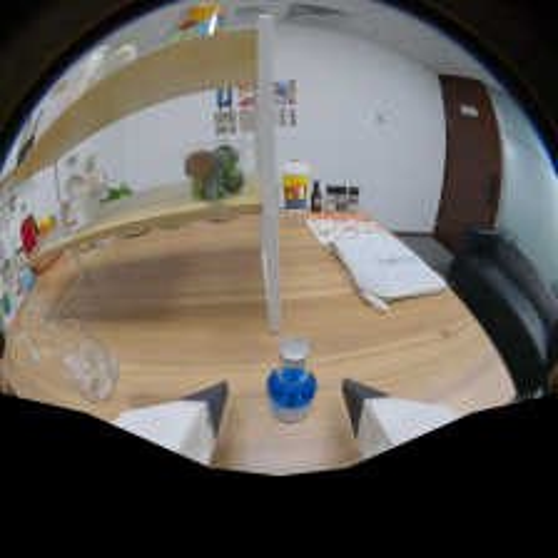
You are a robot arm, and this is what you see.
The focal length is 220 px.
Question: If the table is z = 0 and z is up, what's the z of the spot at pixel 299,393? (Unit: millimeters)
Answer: Approximately 56 mm

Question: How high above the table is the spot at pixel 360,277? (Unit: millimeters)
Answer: Approximately 20 mm

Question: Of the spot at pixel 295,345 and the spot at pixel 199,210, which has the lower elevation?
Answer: The spot at pixel 295,345

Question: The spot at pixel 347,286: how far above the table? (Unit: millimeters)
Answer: Approximately 0 mm

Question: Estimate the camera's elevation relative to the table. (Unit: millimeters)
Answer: Approximately 209 mm

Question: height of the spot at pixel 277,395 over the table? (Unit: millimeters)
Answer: Approximately 51 mm

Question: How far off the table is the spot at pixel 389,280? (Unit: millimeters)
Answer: Approximately 18 mm

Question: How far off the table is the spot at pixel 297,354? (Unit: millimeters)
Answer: Approximately 100 mm

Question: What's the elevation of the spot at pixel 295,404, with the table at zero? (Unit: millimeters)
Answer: Approximately 46 mm

